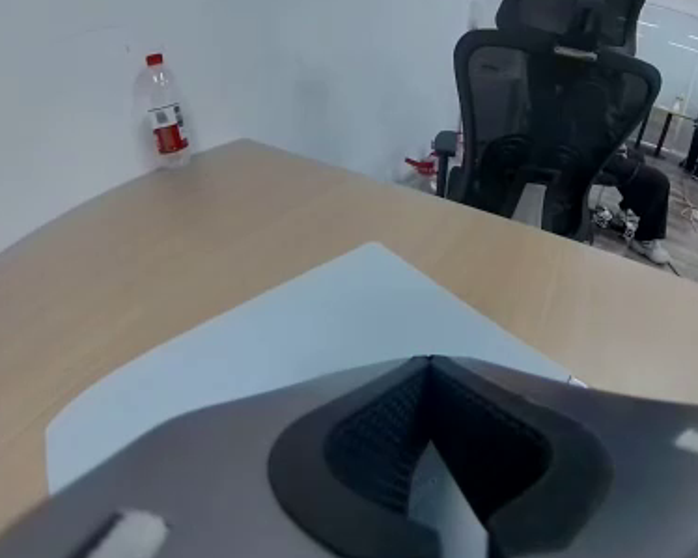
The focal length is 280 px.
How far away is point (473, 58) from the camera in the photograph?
0.468 metres

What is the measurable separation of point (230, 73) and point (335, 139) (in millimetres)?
401

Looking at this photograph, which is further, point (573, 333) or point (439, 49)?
point (439, 49)

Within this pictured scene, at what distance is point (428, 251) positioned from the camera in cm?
29.4

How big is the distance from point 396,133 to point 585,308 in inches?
43.45

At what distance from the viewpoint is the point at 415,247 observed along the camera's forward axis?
303 millimetres

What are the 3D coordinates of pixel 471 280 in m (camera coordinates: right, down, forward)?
(0.116, 0.005, 0.255)

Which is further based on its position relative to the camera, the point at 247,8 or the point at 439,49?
the point at 439,49

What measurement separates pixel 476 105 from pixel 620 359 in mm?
657

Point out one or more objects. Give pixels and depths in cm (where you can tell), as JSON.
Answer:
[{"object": "black office chair", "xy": [560, 103], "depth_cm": 45.2}, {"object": "water bottle", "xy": [165, 112]}, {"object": "pale blue folder", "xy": [262, 331]}]

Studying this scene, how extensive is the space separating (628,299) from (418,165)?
1031 millimetres

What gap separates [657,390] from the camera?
0.134 m

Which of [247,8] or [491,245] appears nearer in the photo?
[491,245]

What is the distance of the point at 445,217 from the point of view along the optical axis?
1.115 feet

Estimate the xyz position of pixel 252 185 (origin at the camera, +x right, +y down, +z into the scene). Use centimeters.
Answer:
(-16.4, -14.8, 45.9)

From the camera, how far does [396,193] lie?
396 millimetres

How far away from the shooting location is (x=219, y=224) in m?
0.378

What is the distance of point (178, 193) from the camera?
0.466 metres
